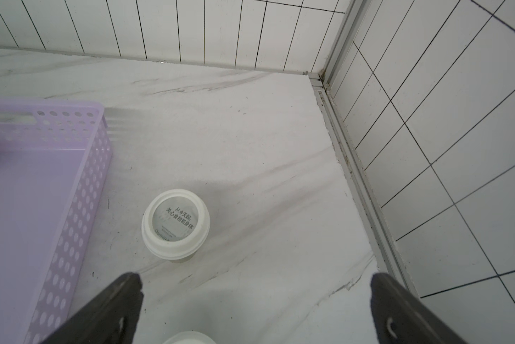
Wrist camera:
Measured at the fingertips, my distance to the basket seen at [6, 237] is 0.36m.
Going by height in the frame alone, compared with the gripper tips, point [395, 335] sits lower.
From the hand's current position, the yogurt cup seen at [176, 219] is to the left.
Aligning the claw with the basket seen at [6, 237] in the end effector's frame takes 0.30m left and 0.13m down.
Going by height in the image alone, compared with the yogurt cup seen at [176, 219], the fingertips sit lower.
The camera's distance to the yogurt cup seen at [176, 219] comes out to 0.27m.
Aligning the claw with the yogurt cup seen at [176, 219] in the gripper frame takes 0.09m left and 0.10m down.
